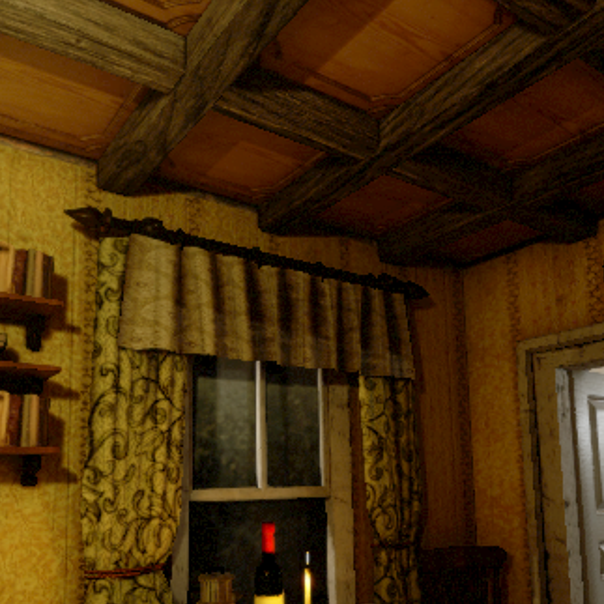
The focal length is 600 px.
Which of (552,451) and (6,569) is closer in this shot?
(6,569)

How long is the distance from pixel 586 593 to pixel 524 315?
163 centimetres

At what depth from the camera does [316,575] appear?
2.96 m

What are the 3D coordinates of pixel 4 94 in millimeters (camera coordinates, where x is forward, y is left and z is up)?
(2305, 1096, 738)

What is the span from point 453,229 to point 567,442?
4.52 feet

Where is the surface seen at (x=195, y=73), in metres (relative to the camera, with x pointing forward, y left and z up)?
(2.06, 0.35, 0.70)

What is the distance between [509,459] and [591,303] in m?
1.00

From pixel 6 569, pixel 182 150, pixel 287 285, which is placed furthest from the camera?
pixel 287 285

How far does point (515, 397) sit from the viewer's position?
367 centimetres

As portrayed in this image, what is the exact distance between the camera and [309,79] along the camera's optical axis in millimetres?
2320

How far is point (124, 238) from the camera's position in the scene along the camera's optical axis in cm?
254

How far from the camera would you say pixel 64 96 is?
2334 mm

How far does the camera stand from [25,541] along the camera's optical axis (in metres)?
2.14

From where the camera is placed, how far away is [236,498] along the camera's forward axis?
2758mm

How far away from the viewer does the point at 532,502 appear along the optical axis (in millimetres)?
3377

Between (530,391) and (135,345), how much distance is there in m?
2.34

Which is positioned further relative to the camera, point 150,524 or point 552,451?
point 552,451

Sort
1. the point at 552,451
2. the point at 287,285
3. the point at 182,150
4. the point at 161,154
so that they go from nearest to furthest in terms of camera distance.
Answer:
1. the point at 161,154
2. the point at 182,150
3. the point at 287,285
4. the point at 552,451

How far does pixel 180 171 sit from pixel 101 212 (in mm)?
414

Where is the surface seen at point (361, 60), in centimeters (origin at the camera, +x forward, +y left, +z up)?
(224, -19, 79)

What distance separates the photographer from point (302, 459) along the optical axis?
3.09 metres

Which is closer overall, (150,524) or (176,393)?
(150,524)

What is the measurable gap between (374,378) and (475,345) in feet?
3.47
